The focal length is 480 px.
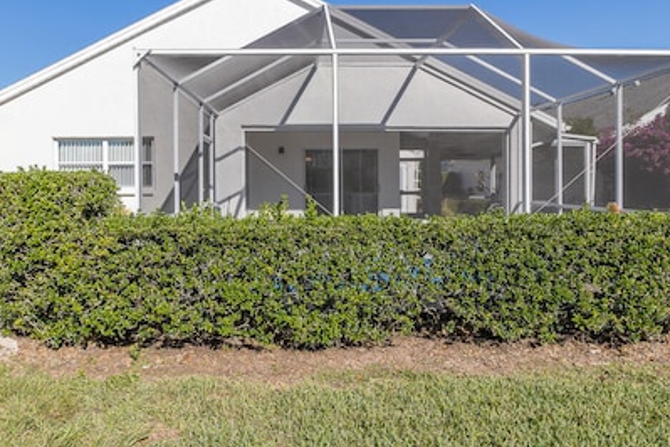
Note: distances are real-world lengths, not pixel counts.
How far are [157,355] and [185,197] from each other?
458cm

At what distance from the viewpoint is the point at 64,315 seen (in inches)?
159

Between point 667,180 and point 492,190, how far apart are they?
16.0 feet

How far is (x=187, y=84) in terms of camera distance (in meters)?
7.14

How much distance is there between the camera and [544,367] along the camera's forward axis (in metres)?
3.88

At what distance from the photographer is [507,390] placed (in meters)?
3.38

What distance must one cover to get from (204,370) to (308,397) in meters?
0.98

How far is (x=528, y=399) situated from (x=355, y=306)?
1417 mm

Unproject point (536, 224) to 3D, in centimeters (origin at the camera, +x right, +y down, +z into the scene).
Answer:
(172, 0, 417)

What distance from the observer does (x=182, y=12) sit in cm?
1056

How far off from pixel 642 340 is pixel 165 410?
399 centimetres

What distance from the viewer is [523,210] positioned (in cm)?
523

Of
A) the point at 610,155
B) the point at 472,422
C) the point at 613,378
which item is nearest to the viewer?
the point at 472,422

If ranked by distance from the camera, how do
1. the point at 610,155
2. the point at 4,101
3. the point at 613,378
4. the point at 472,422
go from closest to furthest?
1. the point at 472,422
2. the point at 613,378
3. the point at 610,155
4. the point at 4,101

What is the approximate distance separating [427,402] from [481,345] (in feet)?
4.03

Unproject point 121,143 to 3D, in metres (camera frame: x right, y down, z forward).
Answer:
(-4.58, -1.73, 10.04)

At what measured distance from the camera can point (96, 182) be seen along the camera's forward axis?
4.23 meters

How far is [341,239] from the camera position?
4031 millimetres

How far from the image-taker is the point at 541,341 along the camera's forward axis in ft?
13.9

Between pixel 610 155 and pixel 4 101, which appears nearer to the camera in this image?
pixel 610 155

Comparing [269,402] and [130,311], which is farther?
[130,311]

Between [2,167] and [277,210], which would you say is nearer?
[277,210]

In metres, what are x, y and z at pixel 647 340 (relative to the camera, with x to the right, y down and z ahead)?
(2.72, 1.01, 4.36)
